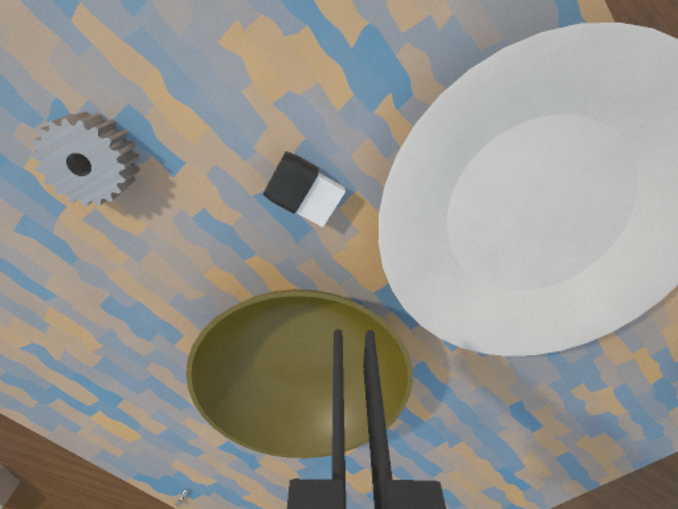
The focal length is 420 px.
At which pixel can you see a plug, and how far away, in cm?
(303, 190), 20.9 cm

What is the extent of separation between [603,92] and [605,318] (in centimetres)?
13.2

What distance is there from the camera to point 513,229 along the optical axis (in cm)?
23.5

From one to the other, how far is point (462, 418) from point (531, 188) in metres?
0.180

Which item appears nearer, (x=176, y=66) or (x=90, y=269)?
(x=176, y=66)

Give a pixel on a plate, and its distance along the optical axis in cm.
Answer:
(540, 194), 22.5 cm

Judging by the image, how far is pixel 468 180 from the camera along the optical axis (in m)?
0.220

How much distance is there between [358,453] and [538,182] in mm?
239

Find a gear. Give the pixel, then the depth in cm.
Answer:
(76, 169), 20.2 cm

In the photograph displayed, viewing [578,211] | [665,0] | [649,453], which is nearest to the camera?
[665,0]

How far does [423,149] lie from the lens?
0.200 meters

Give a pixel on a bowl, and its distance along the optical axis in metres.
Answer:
(289, 371), 0.281 metres

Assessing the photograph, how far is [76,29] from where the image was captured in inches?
7.35

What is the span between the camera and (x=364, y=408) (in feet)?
0.909

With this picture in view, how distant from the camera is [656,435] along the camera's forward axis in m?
0.327

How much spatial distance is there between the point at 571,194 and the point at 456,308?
88 mm

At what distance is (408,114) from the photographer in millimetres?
208

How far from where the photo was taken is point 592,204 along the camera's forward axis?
228 millimetres

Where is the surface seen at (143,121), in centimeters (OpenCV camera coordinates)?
(-9.6, -6.5, 20.6)

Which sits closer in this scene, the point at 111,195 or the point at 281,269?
the point at 111,195

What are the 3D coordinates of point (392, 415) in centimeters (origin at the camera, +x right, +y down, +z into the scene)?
(3.3, 10.0, 26.1)
